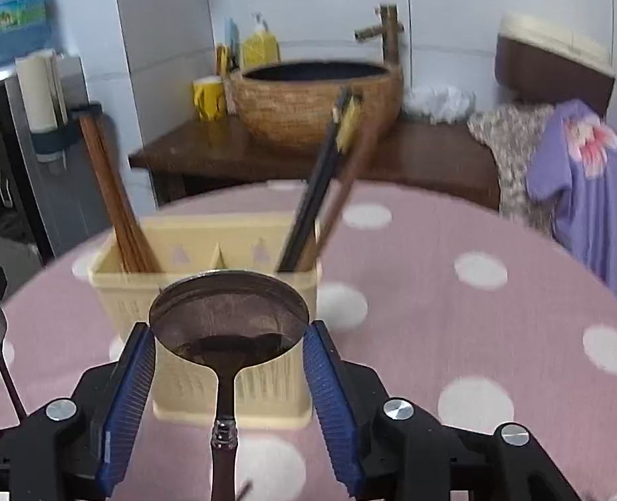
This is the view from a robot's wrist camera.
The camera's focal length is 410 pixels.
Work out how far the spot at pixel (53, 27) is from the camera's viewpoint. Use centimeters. 78.2 cm.
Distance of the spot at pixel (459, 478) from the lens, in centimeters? 7.2 cm.
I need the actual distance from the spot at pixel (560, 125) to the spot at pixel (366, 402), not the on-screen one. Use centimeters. 71.8 cm.
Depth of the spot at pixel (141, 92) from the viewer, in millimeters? 864 mm.
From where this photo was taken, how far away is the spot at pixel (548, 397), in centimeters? 31.1 cm.
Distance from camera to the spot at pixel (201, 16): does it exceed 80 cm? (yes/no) Yes.
